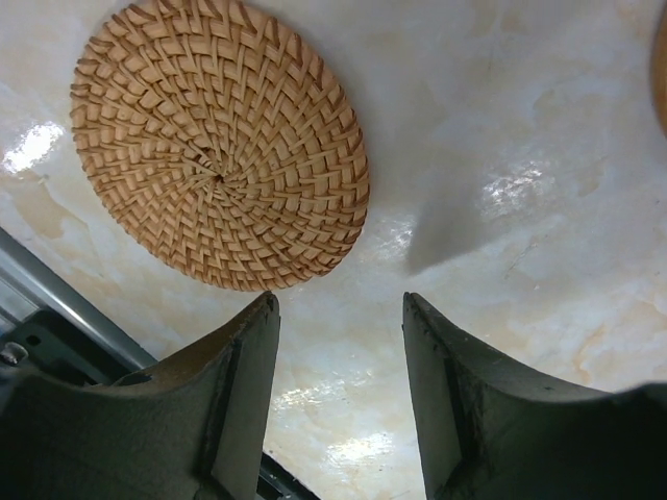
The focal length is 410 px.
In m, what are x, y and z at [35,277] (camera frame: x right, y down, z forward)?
(-0.151, 0.013, 0.201)

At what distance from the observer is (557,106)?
0.114 meters

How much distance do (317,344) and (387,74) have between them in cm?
12.2

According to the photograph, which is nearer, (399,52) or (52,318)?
(399,52)

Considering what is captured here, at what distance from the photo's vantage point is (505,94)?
115 millimetres

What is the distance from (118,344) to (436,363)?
190mm

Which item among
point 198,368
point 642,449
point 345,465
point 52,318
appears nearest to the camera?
point 642,449

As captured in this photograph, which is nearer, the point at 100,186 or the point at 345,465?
the point at 100,186

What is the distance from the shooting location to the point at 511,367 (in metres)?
0.084

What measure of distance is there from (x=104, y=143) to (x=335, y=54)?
8.7 cm

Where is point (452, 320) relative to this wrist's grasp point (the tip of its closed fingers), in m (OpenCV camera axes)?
(0.046, 0.009, 0.017)

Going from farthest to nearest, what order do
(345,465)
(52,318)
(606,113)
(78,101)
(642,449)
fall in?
(345,465) → (52,318) → (78,101) → (606,113) → (642,449)

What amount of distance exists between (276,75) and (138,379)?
3.51 inches

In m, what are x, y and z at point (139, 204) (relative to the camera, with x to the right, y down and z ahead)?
(-0.077, -0.018, 0.156)

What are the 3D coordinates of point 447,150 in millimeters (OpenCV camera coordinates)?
(34, -31, 127)

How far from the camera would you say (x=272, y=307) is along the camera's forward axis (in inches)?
5.34

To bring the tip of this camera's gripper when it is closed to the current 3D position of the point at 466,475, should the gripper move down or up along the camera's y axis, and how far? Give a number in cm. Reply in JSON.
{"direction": "down", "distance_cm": 2.3}

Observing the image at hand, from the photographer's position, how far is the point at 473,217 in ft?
0.454

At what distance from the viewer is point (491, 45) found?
10.8 centimetres

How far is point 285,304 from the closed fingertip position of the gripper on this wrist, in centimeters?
3.9

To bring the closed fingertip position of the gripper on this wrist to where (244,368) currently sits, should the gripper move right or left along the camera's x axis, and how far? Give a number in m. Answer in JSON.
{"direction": "left", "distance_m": 0.023}

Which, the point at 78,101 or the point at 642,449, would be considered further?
the point at 78,101

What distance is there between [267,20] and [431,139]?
58mm

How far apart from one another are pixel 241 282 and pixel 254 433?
0.237ft

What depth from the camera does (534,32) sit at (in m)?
0.105

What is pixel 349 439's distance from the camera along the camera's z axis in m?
0.231

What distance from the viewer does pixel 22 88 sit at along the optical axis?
143 mm
